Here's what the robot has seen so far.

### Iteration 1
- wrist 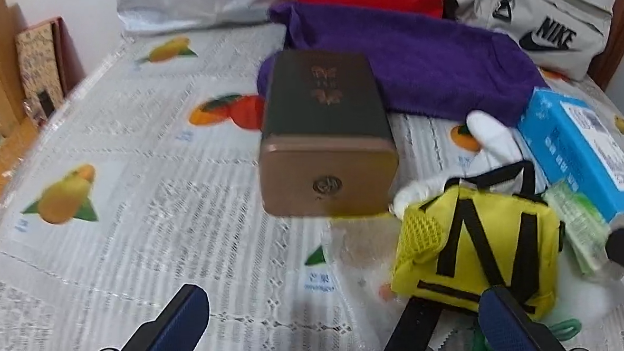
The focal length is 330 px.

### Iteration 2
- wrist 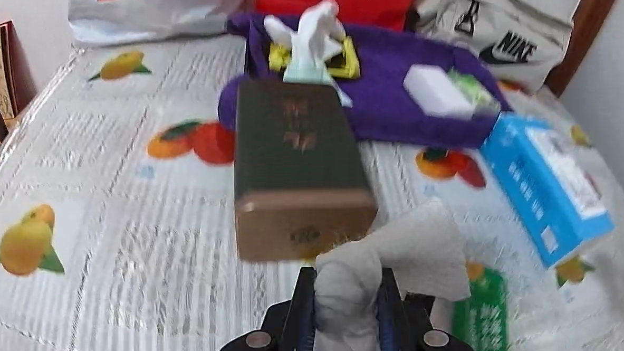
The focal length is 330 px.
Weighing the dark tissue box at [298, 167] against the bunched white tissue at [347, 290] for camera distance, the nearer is the bunched white tissue.
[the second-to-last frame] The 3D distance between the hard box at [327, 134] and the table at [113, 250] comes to 16.3 centimetres.
